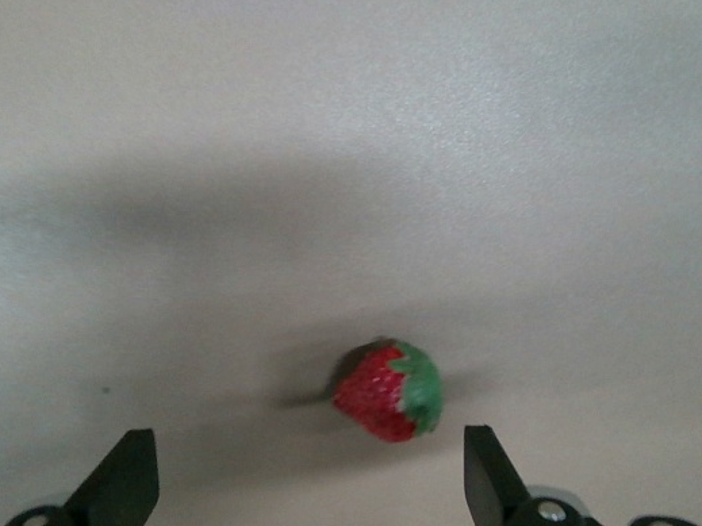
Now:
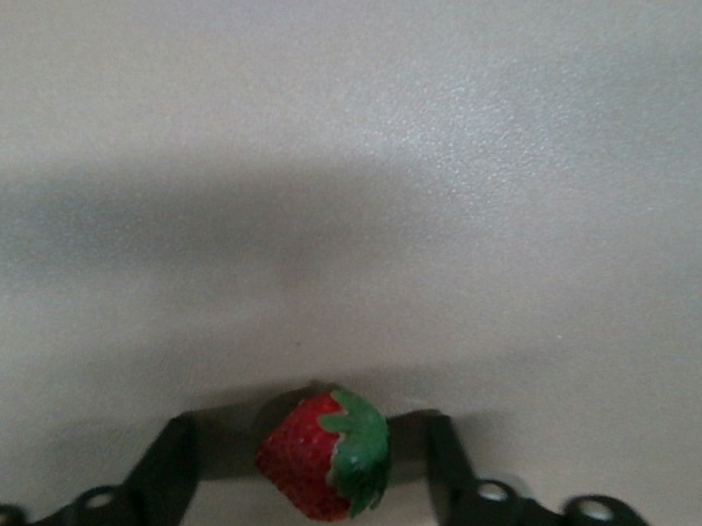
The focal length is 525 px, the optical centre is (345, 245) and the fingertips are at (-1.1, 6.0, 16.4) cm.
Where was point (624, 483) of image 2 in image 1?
[621, 407]
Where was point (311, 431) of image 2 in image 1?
[382, 372]
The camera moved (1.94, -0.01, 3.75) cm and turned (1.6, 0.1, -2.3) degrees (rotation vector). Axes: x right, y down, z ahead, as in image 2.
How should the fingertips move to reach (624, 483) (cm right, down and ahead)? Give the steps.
In image 1: (621, 407)
Lens distortion: small
Corrected for the turn = (621, 407) rotated by (-1.6, -0.1, 2.3) degrees = (615, 434)
Parallax in y = 434 − 483 = -49 px
Pixels from centre = 434 − 245 = 189 px
Depth = (focal length × move down − pixels from centre × move ahead) ÷ parallax = (525 × (-0.01) − 189 × 3.75) ÷ (-49) = (-5.25 − 708.75) ÷ (-49) = -714 ÷ (-49) = 14.6 cm
Right of the camera = (x − centre x) × depth ÷ focal length = (624 − 345) × 14.6 ÷ 525 = 7.8 cm
Down from the camera = (y − centre y) × depth ÷ focal length = (483 − 245) × 14.6 ÷ 525 = 6.6 cm
From the fingertips = (right, down, depth) − fingertips = (7.8, 6.6, 14.6) − (-1.1, 6.0, 16.4) = (8.9, 0.6, -1.8) cm
Between the fingers? no
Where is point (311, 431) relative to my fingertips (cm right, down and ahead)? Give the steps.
In image 1: (382, 372)
Lens distortion: small
Corrected for the turn = (382, 372) rotated by (-1.6, -0.1, 2.3) degrees = (376, 389)
Parallax in x = 376 − 311 = 65 px
Pixels from centre = 376 − 345 = 31 px
Depth = (focal length × move right − pixels from centre × move ahead) ÷ parallax = (525 × 1.94 − 31 × 3.75) ÷ 65 = (1018.5 − 116.25) ÷ 65 = 902.25 ÷ 65 = 13.9 cm
Right of the camera = (x − centre x) × depth ÷ focal length = (311 − 345) × 13.9 ÷ 525 = -0.9 cm
Down from the camera = (y − centre y) × depth ÷ focal length = (431 − 245) × 13.9 ÷ 525 = 4.9 cm
From the fingertips = (right, down, depth) − fingertips = (-0.9, 4.9, 13.9) − (-1.1, 6.0, 16.4) = (0.2, -1.1, -2.5) cm
Between the fingers? maybe
